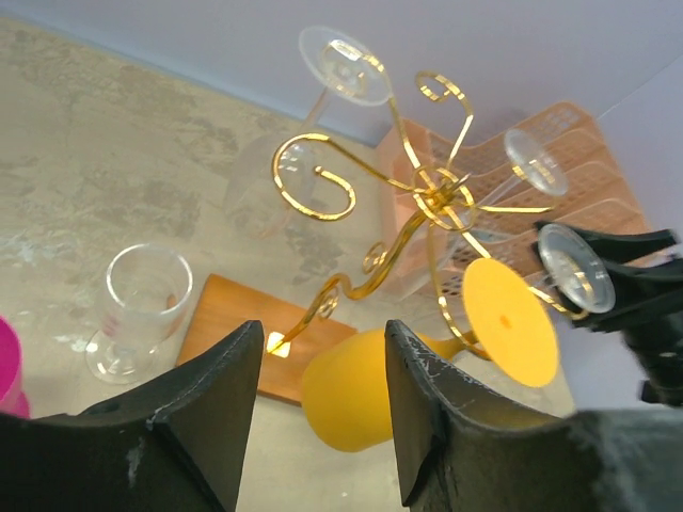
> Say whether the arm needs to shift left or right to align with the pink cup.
Left!
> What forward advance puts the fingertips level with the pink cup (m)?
Still 0.036 m.
